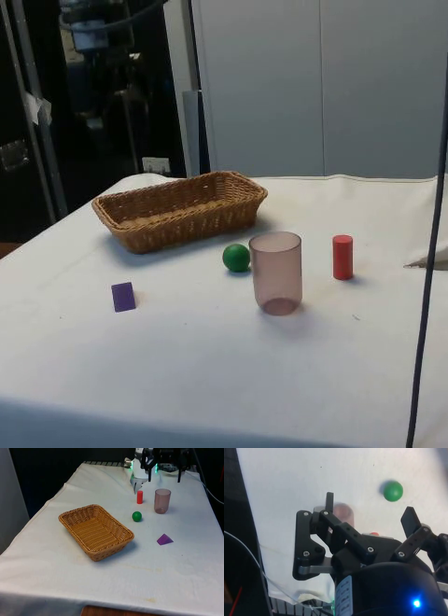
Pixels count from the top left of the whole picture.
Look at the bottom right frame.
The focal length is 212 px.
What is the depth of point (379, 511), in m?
0.55
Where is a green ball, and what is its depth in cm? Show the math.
Location: (393, 490)
Edges: (393, 480), (393, 501)
Apparent size = 501 − 480 = 21 px
Actual size ≈ 4.5 cm
Distance = focal length × actual size / apparent size = 212 × 4.5 / 21 = 45.4 cm
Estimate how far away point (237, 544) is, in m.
1.22
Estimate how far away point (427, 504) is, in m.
0.52
